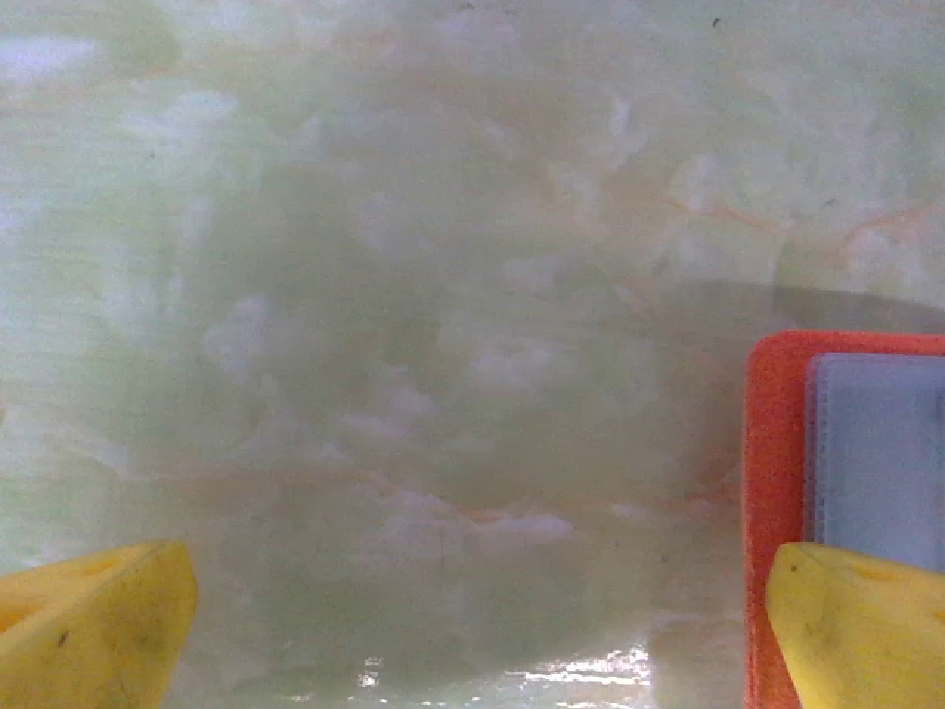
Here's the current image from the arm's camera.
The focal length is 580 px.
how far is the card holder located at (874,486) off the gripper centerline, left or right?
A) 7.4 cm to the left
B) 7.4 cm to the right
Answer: B
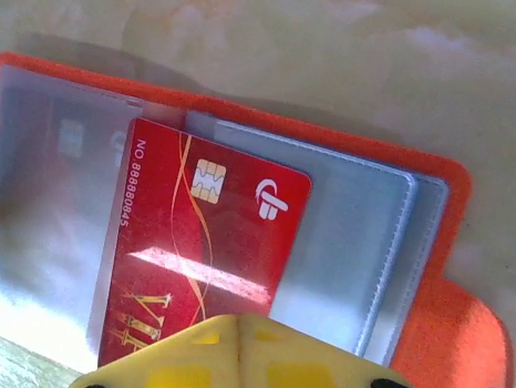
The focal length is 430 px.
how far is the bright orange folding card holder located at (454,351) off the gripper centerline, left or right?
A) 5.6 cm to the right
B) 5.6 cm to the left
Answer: A
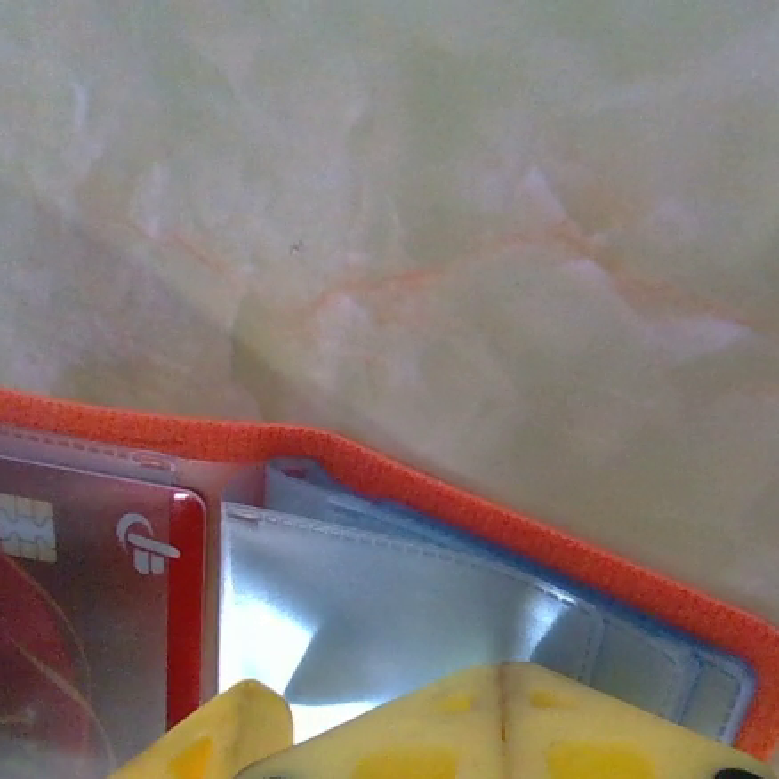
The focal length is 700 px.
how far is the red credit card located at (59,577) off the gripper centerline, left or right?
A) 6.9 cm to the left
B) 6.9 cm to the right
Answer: A
